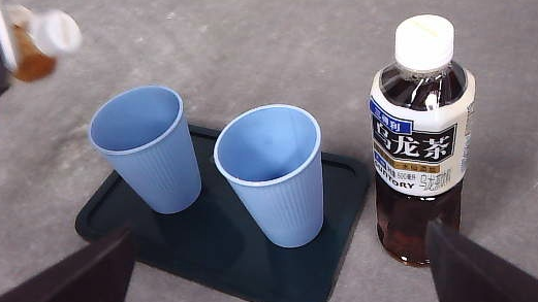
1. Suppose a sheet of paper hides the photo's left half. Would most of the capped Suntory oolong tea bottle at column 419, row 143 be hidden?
no
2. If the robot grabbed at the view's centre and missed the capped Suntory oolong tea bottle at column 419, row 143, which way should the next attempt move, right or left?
right
